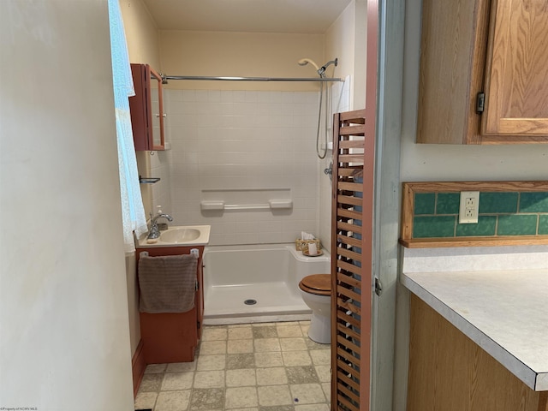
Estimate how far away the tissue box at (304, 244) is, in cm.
384.2
